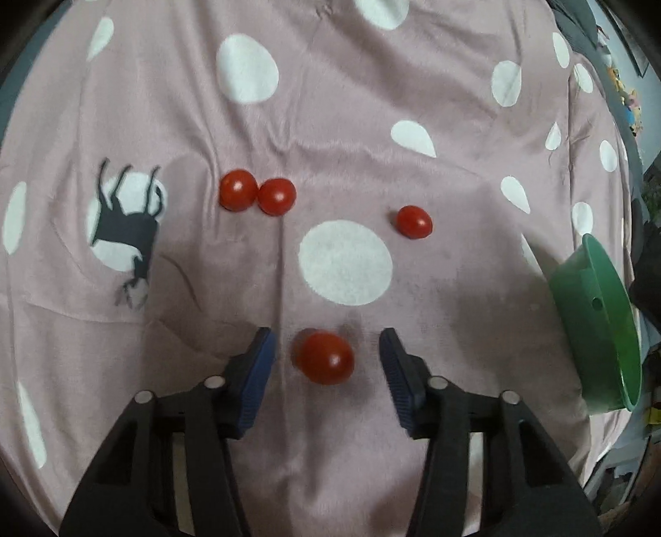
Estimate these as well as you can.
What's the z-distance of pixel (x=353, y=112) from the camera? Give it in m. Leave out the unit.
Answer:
0.218
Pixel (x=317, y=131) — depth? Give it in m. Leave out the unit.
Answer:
0.194
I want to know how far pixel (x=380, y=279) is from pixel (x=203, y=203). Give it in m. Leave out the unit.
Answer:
0.132
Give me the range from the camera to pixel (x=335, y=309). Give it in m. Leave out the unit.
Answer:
0.156
